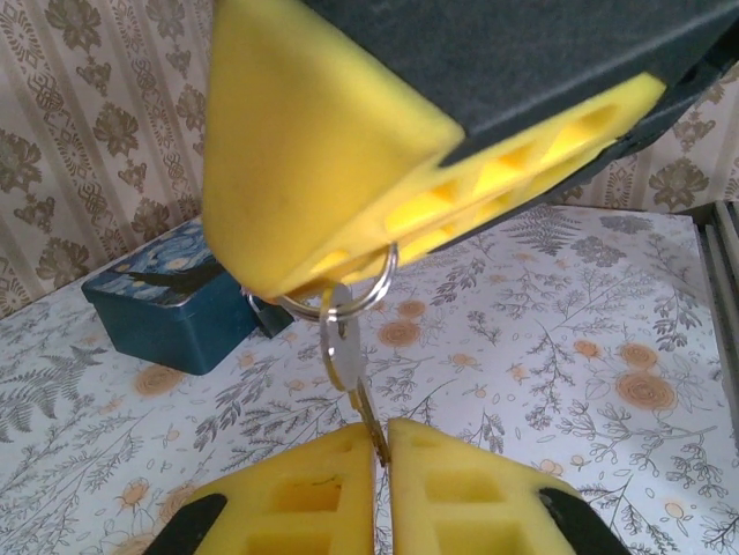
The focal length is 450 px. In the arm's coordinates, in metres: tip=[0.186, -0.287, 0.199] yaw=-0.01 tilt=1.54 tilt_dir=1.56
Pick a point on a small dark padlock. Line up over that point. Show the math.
Small dark padlock: at (269, 315)
Where the gripper would land: (382, 442)
Error right in the image ~ -0.120 m
Error up in the image ~ 0.296 m
Image right, in the arm's axes = (cos(yaw), sin(yaw)) = (cos(-0.01), sin(-0.01)) = (1.000, -0.010)
Image up, in the arm's axes = (-sin(yaw), cos(yaw)) = (0.010, 1.000)
Move = error right * image right + error up * image up = -0.120 * (1.000, -0.010) + 0.296 * (0.010, 1.000) = (-0.117, 0.297) m
New position = tip + move = (0.186, -0.287) + (-0.117, 0.297) = (0.069, 0.010) m
Distance to move = sqrt((-0.117)**2 + 0.297**2) = 0.319 m
Lined up to begin with (within 0.02 m)? 0.319 >= 0.02, so no
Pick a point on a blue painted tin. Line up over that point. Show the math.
Blue painted tin: at (162, 306)
Where the gripper would land: (382, 442)
Error right in the image ~ -0.185 m
Error up in the image ~ 0.241 m
Image right, in the arm's axes = (cos(yaw), sin(yaw)) = (cos(-0.01), sin(-0.01)) = (1.000, -0.010)
Image up, in the arm's axes = (-sin(yaw), cos(yaw)) = (0.010, 1.000)
Move = error right * image right + error up * image up = -0.185 * (1.000, -0.010) + 0.241 * (0.010, 1.000) = (-0.183, 0.243) m
New position = tip + move = (0.186, -0.287) + (-0.183, 0.243) = (0.003, -0.044) m
Distance to move = sqrt((-0.183)**2 + 0.243**2) = 0.304 m
Lined up to begin with (within 0.02 m)? 0.304 >= 0.02, so no
